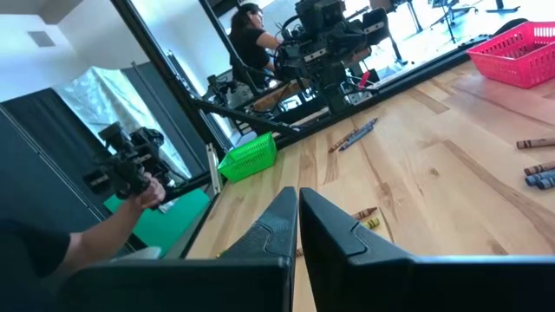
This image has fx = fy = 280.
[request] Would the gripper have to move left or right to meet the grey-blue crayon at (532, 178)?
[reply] right
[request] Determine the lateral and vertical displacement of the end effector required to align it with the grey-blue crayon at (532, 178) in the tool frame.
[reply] right 24.7 centimetres and down 6.7 centimetres
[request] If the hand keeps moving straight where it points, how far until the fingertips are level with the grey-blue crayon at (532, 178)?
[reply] about 16.3 centimetres
